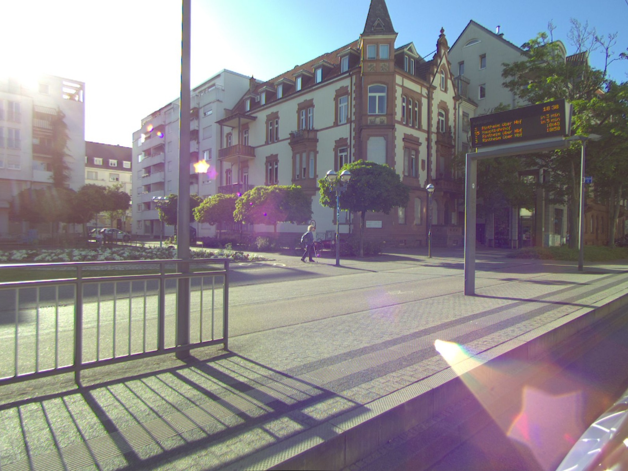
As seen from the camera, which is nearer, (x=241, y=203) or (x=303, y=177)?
(x=241, y=203)

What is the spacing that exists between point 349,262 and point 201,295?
957cm

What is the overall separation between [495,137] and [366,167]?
513 inches

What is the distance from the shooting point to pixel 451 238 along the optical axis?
107 feet

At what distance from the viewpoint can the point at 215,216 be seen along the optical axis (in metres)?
31.8

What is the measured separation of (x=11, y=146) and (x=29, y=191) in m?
7.95

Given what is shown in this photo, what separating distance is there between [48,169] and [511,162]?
166 feet

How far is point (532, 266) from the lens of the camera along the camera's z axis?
49.0 ft

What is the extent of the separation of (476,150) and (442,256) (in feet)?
47.6

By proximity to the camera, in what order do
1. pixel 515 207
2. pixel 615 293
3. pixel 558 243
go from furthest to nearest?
pixel 515 207
pixel 558 243
pixel 615 293

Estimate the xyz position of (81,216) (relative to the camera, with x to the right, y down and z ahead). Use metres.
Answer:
(-18.04, -1.46, 29.22)

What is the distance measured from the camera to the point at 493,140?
780 centimetres

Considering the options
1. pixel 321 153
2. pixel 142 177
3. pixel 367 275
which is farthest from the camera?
pixel 142 177

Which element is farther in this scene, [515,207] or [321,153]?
[515,207]

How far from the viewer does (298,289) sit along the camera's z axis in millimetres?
9335

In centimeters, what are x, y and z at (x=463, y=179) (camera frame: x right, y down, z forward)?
(1338, -486, 3582)

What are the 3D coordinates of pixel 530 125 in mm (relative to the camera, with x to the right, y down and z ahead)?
(3914, -1929, 7277)

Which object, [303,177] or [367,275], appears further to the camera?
[303,177]

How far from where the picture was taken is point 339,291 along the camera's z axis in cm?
866

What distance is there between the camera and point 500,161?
104 feet

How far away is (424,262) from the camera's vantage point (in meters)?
17.8

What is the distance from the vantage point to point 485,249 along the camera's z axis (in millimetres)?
28112

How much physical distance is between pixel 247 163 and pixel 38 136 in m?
27.1
